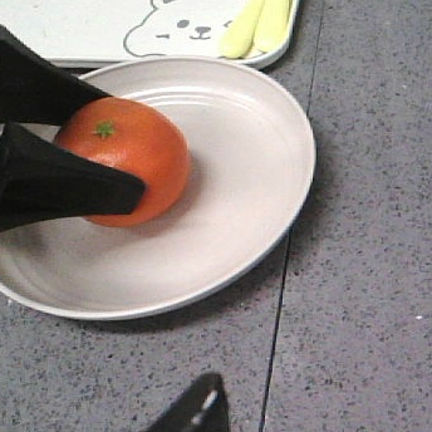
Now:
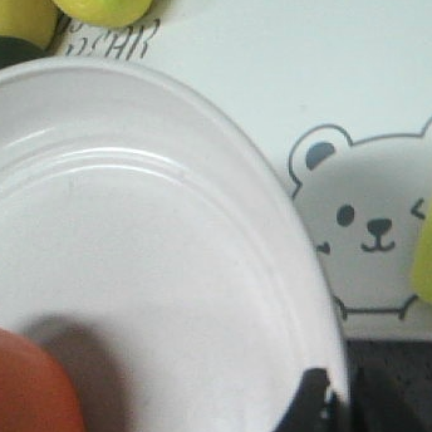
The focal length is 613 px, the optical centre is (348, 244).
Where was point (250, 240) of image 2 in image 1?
out of view
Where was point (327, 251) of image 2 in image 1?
[167, 37]
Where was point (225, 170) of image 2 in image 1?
out of view
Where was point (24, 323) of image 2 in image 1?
out of view
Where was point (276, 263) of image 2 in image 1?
out of view
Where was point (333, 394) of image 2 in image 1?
on the gripper
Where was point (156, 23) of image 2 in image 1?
out of view
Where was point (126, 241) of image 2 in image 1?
out of view
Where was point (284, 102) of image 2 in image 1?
out of view
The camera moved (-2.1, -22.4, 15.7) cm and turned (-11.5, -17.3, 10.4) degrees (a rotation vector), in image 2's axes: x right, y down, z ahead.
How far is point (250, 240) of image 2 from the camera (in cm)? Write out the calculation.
In image 1: out of view, so can't triangulate
Estimated depth ~ 14.5 cm
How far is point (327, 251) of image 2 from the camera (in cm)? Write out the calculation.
In image 1: (167, 37)
Lens distortion: small
Corrected for the turn = (167, 37) rotated by (11.5, 17.3, -10.4) degrees = (303, -75)
Shift in y = -75 - 251 = -326 px
Pixels from centre = -75 - 244 = -319 px
Depth = (focal length * move down - pixels from centre * move ahead) / shift = (613 * (-22.4) - (-319) * 15.7) / (-326) = (-13731.2 - (-5008.3)) / (-326) = -8722.9 / (-326) = 26.8 cm
